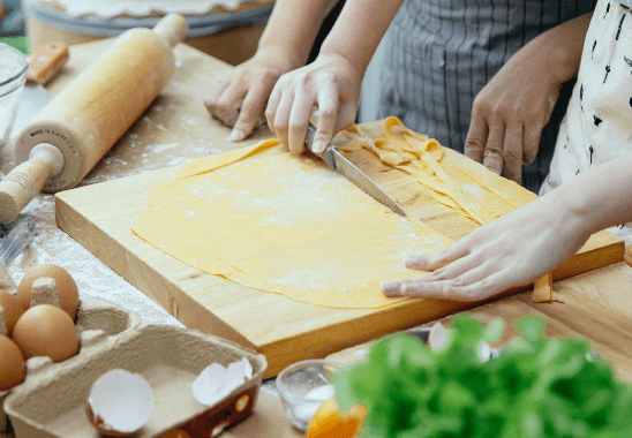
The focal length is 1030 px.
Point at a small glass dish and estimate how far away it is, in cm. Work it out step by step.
Location: (306, 389)
Endpoints: (290, 420), (321, 360)
Span in pixels = sqrt((321 - 290)^2 + (420 - 360)^2) = 68 px
Physical span: about 5.1 cm
Depth = focal length * physical span / span in pixels = 1030 * 5.1 / 68 = 77.2 cm
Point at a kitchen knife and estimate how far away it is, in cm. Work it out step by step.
Location: (352, 172)
Endpoints: (307, 135), (405, 216)
Span in pixels = sqrt((405 - 307)^2 + (216 - 135)^2) = 127 px
Physical span: about 13.8 cm
Depth = focal length * physical span / span in pixels = 1030 * 13.8 / 127 = 111.9 cm
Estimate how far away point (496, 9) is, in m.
1.337
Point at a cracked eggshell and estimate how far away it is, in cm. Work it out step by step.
Location: (220, 380)
Endpoints: (193, 395), (250, 364)
Span in pixels = sqrt((250 - 193)^2 + (395 - 364)^2) = 65 px
Physical span: about 4.9 cm
Depth = focal length * physical span / span in pixels = 1030 * 4.9 / 65 = 77.6 cm
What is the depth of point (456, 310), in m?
0.934
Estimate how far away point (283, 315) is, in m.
0.881
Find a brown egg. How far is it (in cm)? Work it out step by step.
Location: (46, 333)
Endpoints: (15, 324), (77, 342)
Span in pixels = sqrt((77 - 15)^2 + (342 - 324)^2) = 65 px
Physical span: about 4.8 cm
Depth = focal length * physical span / span in pixels = 1030 * 4.8 / 65 = 76.1 cm
